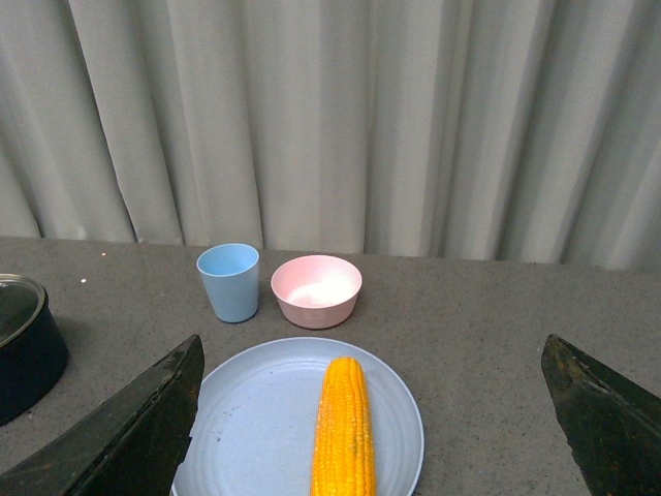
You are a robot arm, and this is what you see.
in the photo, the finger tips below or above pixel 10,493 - Above.
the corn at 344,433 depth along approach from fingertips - 15cm.
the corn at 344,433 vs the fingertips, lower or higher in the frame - Lower.
